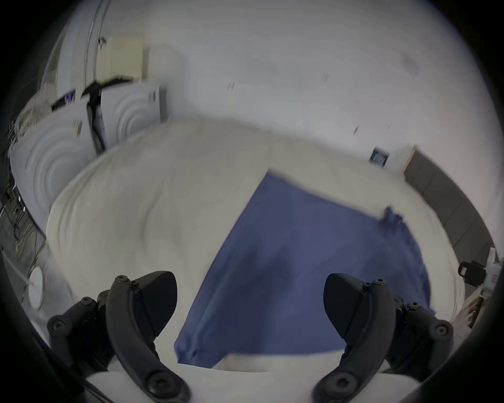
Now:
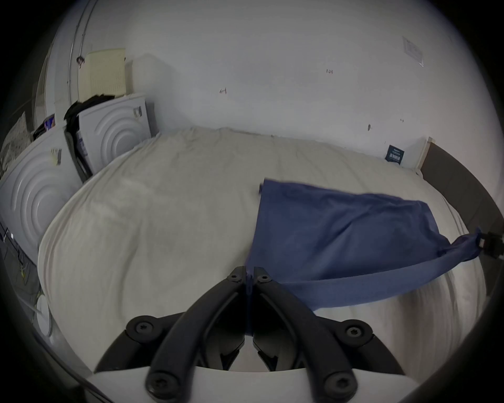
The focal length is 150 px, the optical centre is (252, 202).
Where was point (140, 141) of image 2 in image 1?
[151, 123]
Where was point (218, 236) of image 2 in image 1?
[221, 187]
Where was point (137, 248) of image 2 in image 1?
[163, 191]
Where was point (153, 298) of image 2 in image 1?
[173, 219]
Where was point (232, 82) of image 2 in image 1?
[239, 80]
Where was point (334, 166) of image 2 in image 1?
[315, 157]
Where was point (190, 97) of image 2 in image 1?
[200, 89]
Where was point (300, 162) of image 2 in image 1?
[287, 151]
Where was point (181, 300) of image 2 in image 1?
[194, 219]
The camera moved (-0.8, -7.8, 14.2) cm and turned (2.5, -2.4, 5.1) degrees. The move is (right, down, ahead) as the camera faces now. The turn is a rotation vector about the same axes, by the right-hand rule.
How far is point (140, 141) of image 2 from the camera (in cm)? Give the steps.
In image 1: (151, 123)
Lens distortion: too large to triangulate
Estimated depth ≈ 83.1 cm
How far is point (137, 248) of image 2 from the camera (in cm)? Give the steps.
In image 1: (163, 191)
Lens distortion: too large to triangulate
Estimated depth ≈ 21.6 cm
